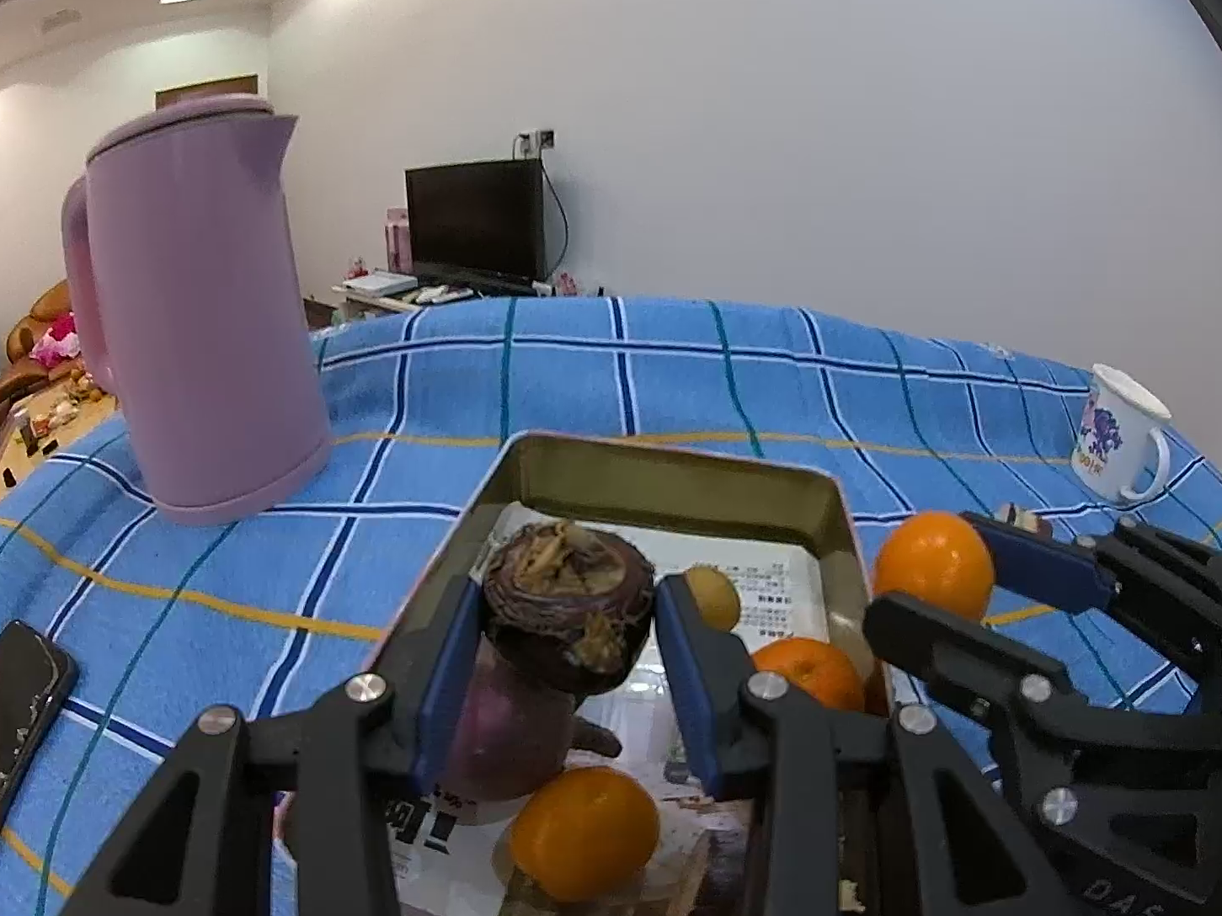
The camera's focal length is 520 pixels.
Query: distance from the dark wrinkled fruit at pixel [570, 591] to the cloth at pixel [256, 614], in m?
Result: Around 0.162 m, point to point.
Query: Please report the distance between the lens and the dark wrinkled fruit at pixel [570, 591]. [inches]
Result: About 4.3 in.
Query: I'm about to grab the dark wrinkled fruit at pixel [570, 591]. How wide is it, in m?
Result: Roughly 0.039 m.
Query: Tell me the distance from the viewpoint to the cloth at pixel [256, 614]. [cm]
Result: 18.8 cm.
